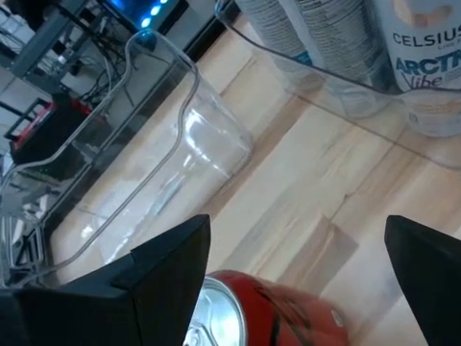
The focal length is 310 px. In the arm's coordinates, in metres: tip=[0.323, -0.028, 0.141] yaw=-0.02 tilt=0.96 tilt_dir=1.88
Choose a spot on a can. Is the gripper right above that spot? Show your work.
Can: pixel (252, 312)
Spot straight below the gripper: (371, 296)
Gap right in the image ≈ -0.035 m
Gap up in the image ≈ -0.021 m
Image right, in the arm's axes = (cos(yaw), sin(yaw)) = (cos(-0.02), sin(-0.02)) = (1.000, -0.020)
Image up, in the arm's axes = (-sin(yaw), cos(yaw)) = (0.020, 1.000)
Move = gap right × image right + gap up × image up = -0.035 × (1.000, -0.020) + (-0.021) × (0.020, 1.000) = (-0.035, -0.020) m
New position = tip + move = (0.323, -0.028) + (-0.035, -0.020) = (0.288, -0.048) m
Length of the move = √((-0.035)² + (-0.020)²) = 0.040 m
Lined up (within 0.02 m)? 0.040 ≥ 0.02, so no
